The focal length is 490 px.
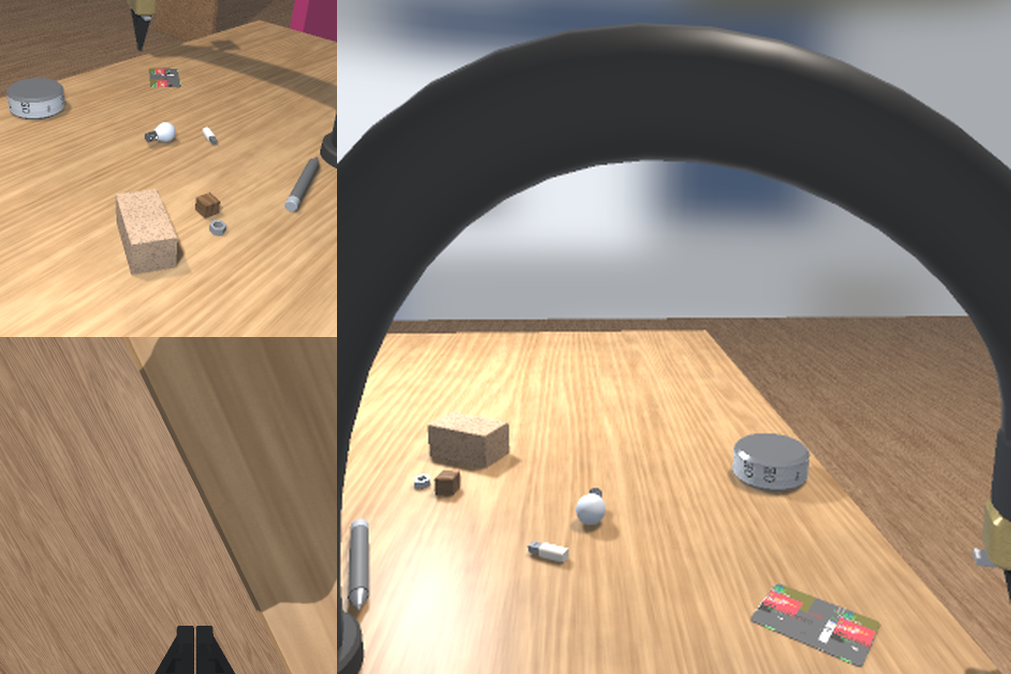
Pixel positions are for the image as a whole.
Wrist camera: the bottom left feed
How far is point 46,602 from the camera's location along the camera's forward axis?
1168 mm

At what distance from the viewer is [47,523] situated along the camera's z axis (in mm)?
1087

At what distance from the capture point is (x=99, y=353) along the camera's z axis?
0.935 metres

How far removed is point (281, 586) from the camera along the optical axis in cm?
16.5

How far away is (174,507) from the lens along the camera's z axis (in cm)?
104.0
